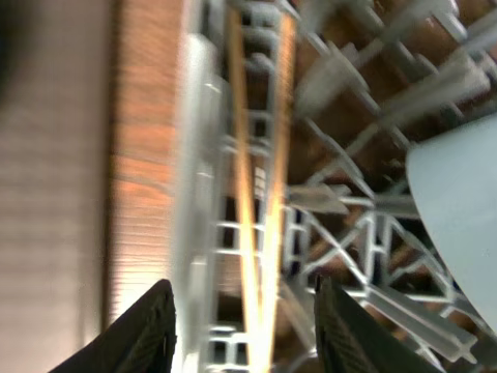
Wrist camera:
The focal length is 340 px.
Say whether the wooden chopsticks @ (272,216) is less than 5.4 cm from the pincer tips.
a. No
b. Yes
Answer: a. No
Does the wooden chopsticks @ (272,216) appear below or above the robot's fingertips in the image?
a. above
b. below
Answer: a. above
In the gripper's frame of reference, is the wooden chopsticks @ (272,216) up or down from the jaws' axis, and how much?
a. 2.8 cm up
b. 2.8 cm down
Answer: b. 2.8 cm down
